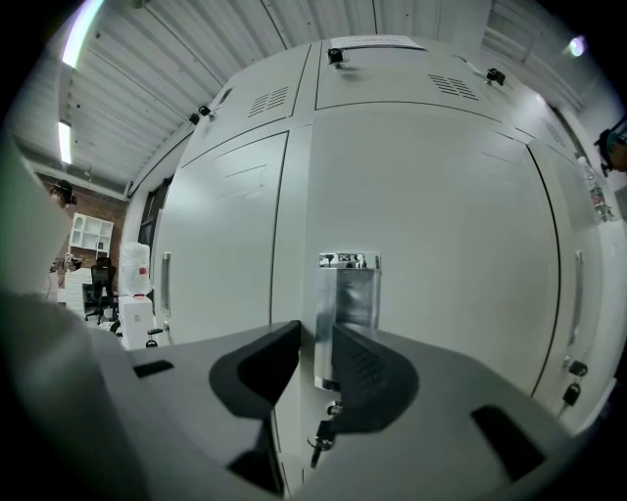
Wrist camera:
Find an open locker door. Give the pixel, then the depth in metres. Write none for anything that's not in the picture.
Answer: none
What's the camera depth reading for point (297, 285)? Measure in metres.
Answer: Somewhere near 0.12 m.
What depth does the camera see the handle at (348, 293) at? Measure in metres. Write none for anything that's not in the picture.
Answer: The handle at (348, 293) sits about 0.10 m away.
